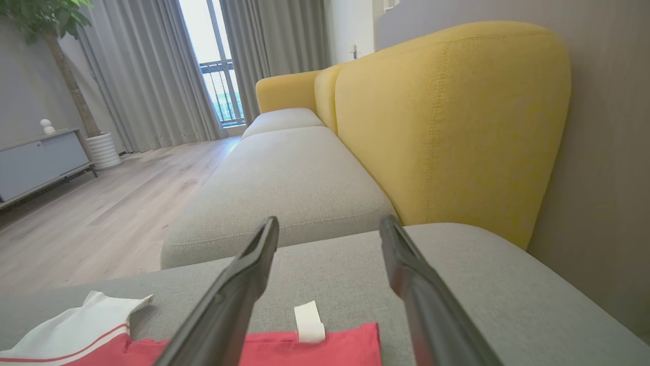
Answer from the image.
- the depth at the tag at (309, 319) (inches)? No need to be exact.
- 11 inches
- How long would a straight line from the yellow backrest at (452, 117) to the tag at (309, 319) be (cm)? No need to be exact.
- 41 centimeters
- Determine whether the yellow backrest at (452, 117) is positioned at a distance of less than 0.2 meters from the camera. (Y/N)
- N
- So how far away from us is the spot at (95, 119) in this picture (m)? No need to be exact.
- 2.79 meters
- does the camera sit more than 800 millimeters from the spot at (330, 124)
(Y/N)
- Y
